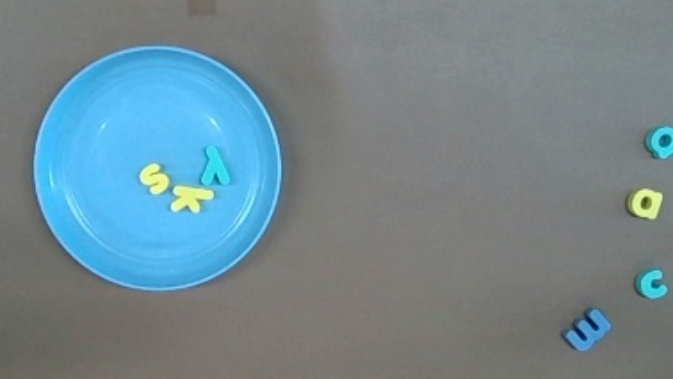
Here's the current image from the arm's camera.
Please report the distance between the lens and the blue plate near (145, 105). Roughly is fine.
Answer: 57 cm.
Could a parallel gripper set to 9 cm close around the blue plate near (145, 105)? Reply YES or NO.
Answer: NO.
